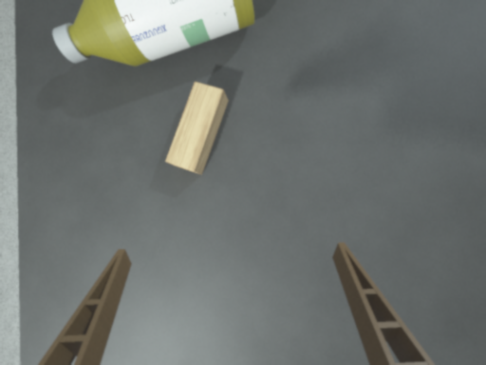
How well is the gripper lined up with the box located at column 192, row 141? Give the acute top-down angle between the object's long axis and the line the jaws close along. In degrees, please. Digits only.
69
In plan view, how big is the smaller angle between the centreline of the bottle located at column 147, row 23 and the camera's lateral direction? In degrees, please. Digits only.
16
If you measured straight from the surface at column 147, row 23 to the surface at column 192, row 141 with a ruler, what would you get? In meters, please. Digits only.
0.098
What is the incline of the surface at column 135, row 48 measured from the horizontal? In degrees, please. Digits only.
76
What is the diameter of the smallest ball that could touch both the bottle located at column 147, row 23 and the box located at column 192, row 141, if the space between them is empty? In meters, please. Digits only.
0.035
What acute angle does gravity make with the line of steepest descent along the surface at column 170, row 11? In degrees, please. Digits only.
41
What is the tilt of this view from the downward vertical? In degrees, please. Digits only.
9
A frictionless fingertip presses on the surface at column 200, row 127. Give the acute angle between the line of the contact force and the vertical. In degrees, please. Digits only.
0
